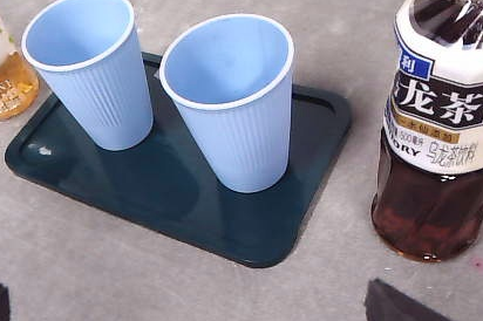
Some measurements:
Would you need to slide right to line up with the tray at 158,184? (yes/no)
no
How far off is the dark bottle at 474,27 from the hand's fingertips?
~16.1 centimeters
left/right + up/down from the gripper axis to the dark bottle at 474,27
right: 10.9 centimeters and up: 5.0 centimeters
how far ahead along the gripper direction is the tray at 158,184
~28.3 centimeters
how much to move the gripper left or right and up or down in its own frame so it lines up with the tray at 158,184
left: 2.3 centimeters and down: 8.9 centimeters
